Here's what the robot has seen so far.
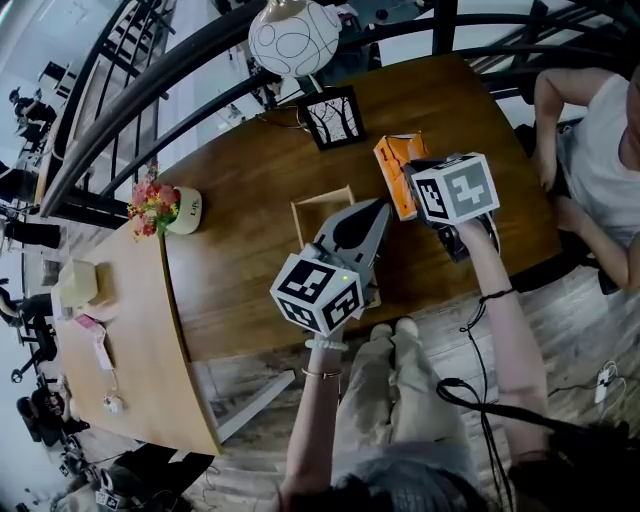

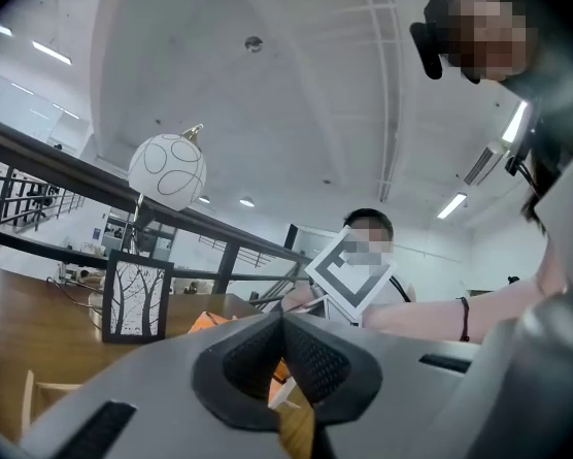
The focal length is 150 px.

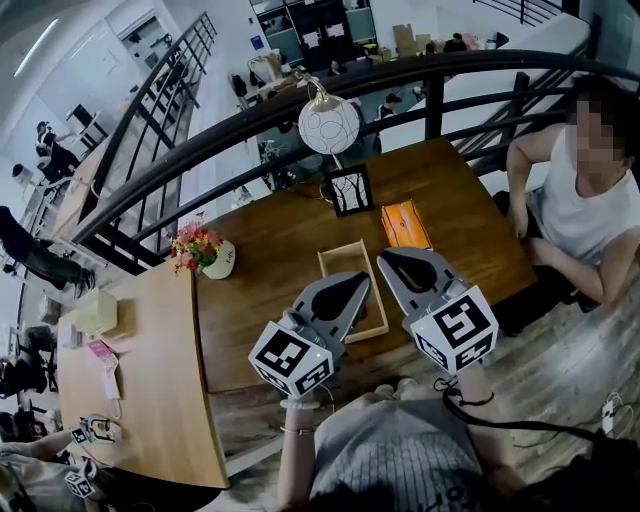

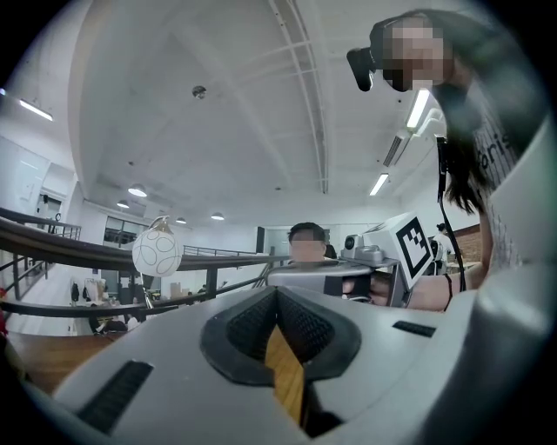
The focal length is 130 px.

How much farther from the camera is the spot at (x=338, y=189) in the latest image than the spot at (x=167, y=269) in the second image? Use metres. 3.8 meters
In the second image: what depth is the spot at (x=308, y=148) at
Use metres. around 3.1 meters
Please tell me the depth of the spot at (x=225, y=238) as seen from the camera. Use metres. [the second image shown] around 0.6 meters
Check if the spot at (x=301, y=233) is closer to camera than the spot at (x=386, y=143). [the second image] no
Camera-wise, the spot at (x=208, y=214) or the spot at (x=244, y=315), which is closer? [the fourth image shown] the spot at (x=244, y=315)
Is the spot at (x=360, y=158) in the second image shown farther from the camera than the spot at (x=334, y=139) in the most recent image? yes
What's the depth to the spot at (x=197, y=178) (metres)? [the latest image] around 3.7 meters
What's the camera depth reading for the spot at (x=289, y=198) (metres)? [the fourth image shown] around 4.7 meters
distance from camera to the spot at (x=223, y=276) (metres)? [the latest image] around 4.9 meters
